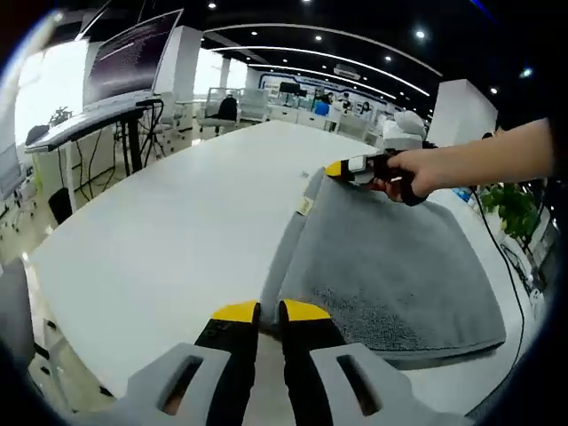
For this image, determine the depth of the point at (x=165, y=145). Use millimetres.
2562 millimetres.

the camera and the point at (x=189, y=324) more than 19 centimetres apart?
No.

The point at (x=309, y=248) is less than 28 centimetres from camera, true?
Yes.

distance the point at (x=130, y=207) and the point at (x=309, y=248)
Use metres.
0.221 metres.

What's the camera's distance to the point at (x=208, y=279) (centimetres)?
13.5 centimetres.

